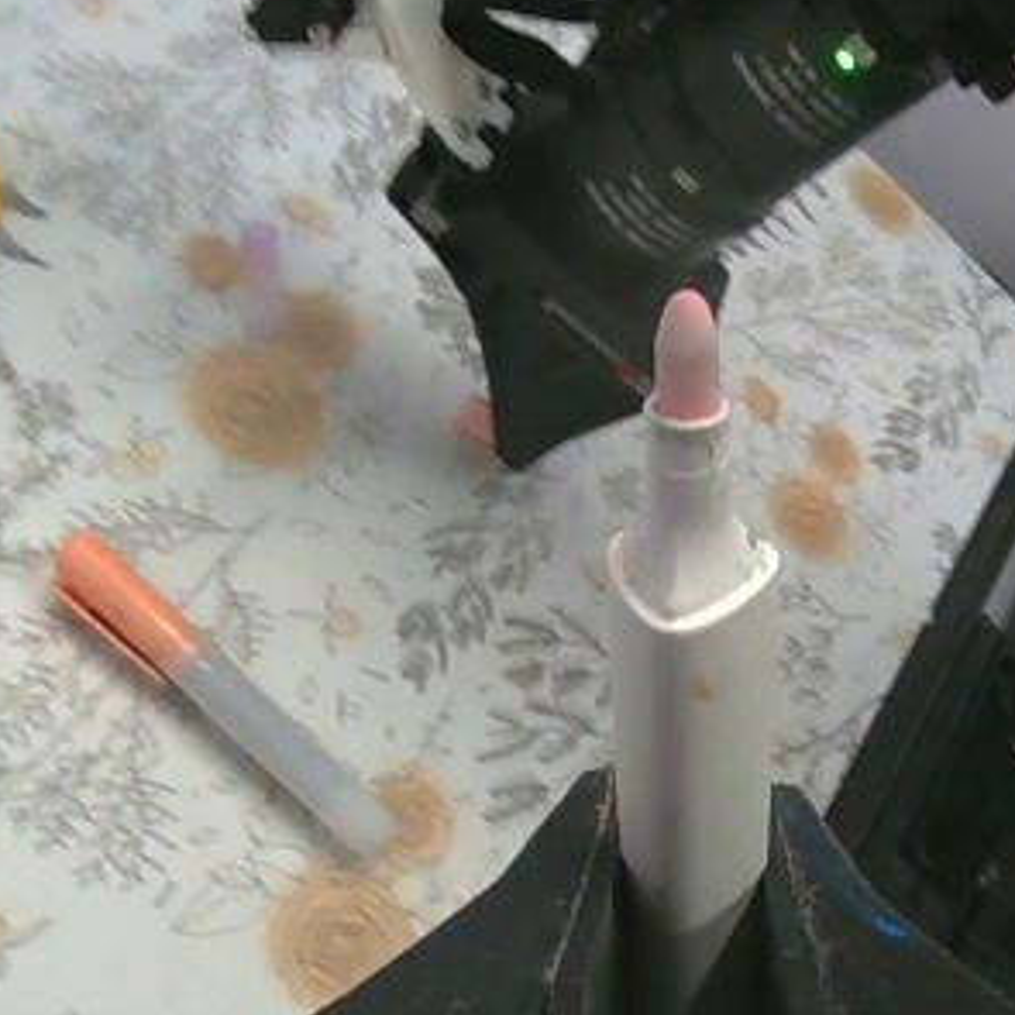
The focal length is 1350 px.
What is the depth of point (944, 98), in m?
0.70
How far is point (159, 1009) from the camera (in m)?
0.34
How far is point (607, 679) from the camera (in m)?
0.46
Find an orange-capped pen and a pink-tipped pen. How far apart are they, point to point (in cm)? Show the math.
Orange-capped pen: pixel (94, 579), depth ≈ 35.6 cm
Pink-tipped pen: pixel (689, 393), depth ≈ 8.3 cm
Gap across the image ≈ 16.1 cm
Depth gap = 35.6 - 8.3 = 27.3 cm
Distance = sqrt(gap across the image^2 + depth gap^2) = sqrt(16.1^2 + 27.3^2) = 31.7 cm
